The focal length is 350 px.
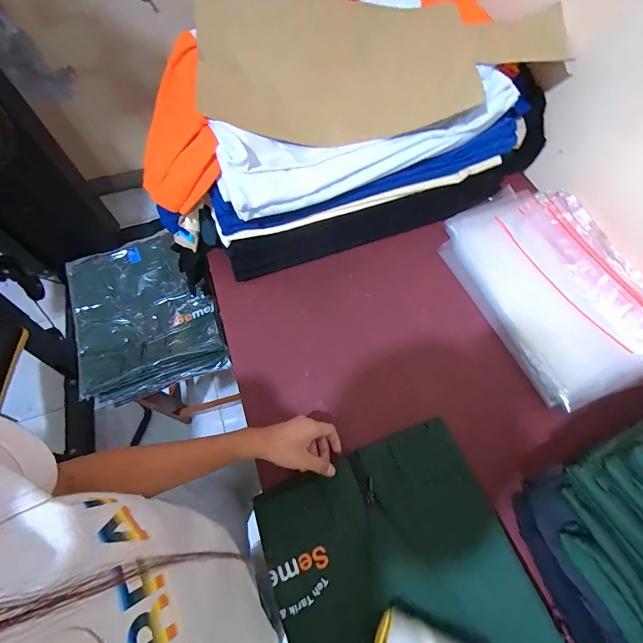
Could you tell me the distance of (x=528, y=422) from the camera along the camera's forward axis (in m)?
0.51

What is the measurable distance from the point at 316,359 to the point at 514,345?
297 mm

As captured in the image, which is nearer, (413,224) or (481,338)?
(481,338)

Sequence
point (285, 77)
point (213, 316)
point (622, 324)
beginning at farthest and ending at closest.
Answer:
point (213, 316)
point (285, 77)
point (622, 324)

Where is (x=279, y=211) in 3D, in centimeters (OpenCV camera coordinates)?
(-6.5, -17.0, 54.8)

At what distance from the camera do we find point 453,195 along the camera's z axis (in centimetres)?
65.1

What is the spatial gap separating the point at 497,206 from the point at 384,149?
0.808 feet

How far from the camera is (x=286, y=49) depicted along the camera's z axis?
56.3cm

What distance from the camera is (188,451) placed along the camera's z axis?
382 millimetres

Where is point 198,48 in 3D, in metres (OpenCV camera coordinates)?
(-0.192, -0.426, 0.554)

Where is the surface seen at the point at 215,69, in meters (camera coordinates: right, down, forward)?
(-0.164, -0.391, 0.551)

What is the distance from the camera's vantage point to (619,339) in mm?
531

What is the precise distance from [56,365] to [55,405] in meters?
0.17

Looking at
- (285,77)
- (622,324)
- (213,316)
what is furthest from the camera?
(213,316)

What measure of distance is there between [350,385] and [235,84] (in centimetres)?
51.5

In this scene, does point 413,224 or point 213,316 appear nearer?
point 413,224

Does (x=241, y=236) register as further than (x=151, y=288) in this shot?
No

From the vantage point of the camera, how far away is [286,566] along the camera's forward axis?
1.375ft

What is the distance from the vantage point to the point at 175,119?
63.0 cm

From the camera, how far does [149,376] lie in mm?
701

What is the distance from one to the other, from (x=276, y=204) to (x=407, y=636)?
55.3 centimetres

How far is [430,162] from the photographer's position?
1.986ft

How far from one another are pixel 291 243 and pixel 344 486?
386 millimetres
